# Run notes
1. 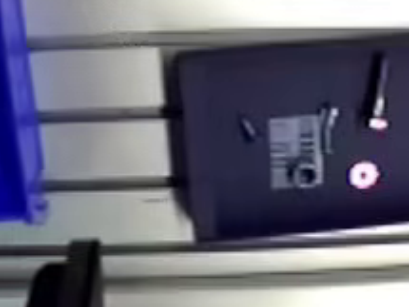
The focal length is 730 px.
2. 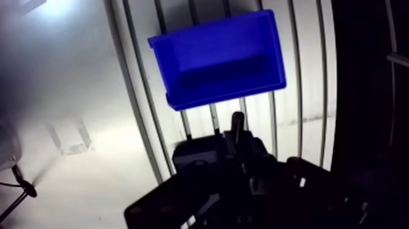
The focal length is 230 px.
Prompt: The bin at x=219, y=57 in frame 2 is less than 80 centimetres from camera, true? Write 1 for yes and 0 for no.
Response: 1

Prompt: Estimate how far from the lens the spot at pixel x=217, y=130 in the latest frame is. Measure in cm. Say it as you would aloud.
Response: forty-one centimetres

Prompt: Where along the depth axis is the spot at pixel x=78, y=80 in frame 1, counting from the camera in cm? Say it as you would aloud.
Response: forty-eight centimetres

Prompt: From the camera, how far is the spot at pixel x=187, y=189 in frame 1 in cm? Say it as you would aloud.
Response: fifty-one centimetres

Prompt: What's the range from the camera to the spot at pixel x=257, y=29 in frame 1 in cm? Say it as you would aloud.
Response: forty-eight centimetres

